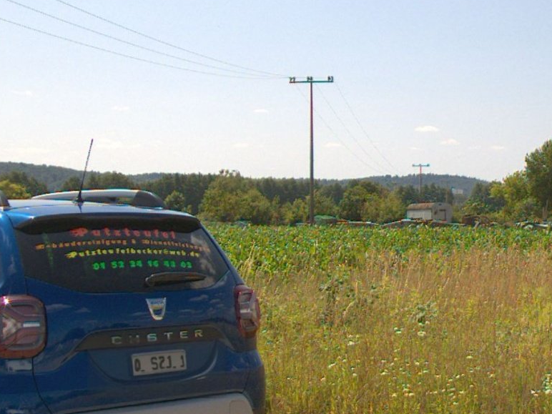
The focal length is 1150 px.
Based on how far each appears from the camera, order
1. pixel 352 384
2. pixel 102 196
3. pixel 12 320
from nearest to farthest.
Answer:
pixel 12 320 → pixel 102 196 → pixel 352 384

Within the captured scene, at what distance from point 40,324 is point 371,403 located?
3824 millimetres

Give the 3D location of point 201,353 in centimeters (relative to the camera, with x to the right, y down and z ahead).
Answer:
(-36, 69, 575)

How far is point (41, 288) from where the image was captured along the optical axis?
5270 mm

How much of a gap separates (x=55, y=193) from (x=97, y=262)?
5.51 ft

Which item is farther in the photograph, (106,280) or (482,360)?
(482,360)

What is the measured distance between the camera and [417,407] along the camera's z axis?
798 centimetres

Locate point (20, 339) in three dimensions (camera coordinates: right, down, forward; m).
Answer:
(-1.11, 0.55, 5.16)

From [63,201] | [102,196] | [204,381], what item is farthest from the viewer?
[102,196]

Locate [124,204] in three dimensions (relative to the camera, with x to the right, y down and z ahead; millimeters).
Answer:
(-770, -13, 5997)

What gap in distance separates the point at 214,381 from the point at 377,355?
135 inches

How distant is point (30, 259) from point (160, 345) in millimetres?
737

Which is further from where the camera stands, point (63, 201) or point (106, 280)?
point (63, 201)

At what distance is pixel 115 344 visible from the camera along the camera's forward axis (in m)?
5.42

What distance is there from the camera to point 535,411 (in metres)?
7.38

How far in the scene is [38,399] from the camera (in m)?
5.18

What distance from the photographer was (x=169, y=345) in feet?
18.2

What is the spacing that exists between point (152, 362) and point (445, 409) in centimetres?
273

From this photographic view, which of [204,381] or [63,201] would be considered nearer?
[204,381]

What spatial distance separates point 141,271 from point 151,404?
115 centimetres

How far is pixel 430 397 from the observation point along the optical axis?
8063mm

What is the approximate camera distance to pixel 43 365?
17.0 feet

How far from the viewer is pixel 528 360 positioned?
8.03 metres
